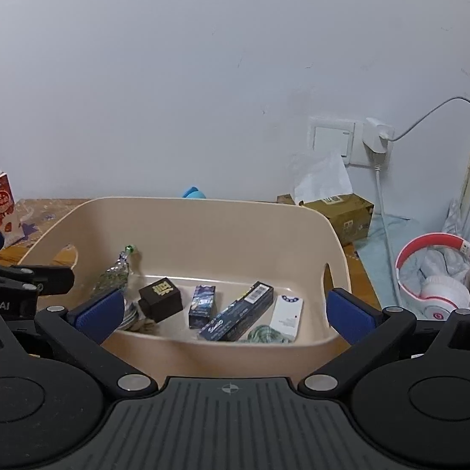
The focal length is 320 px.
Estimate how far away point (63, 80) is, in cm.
55.0
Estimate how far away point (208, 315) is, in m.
0.33
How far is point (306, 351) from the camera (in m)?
0.19
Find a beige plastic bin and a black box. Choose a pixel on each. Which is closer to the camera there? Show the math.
Beige plastic bin: pixel (231, 245), depth ~ 38.7 cm
Black box: pixel (160, 300), depth ~ 34.0 cm
Depths: 34.0 < 38.7
Closer to the camera: black box
